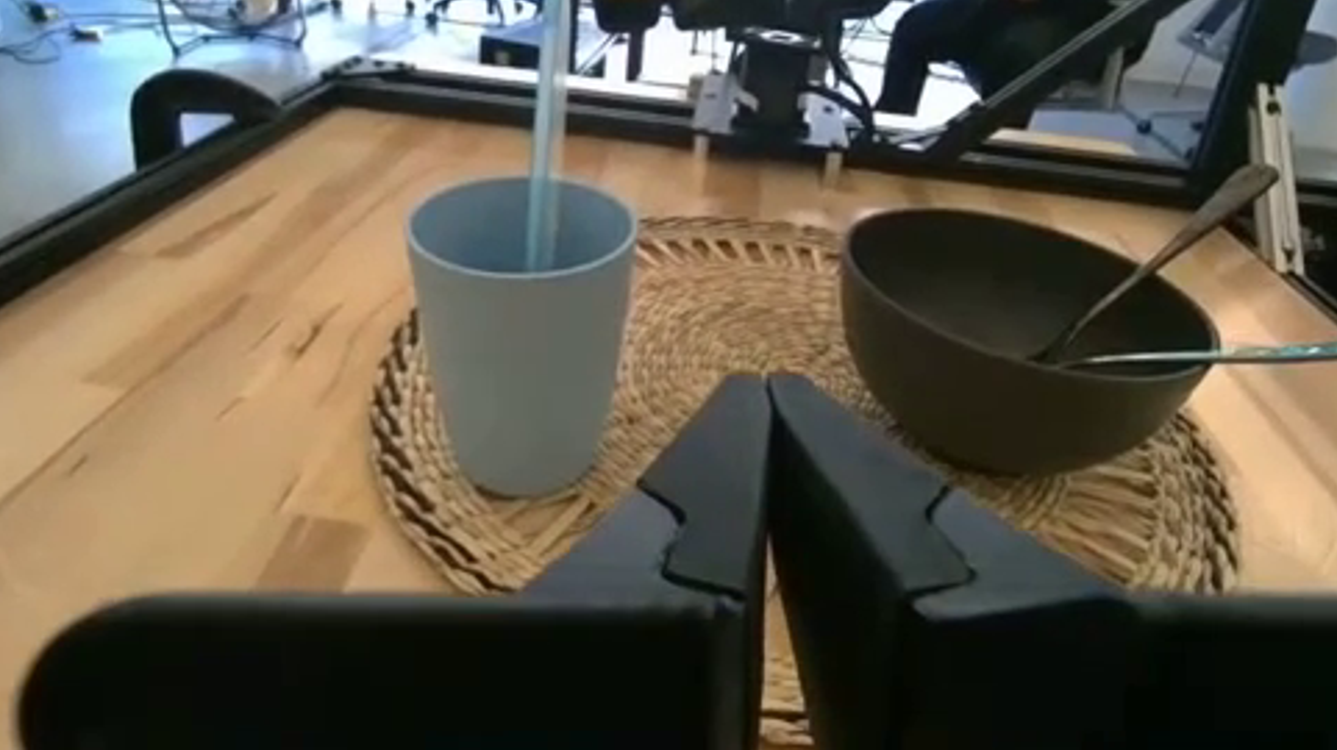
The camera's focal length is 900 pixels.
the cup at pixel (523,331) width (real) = 6.7 centimeters
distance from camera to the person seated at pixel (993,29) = 246.5 centimeters
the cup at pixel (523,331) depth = 29.0 centimeters
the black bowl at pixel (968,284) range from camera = 43.5 centimeters
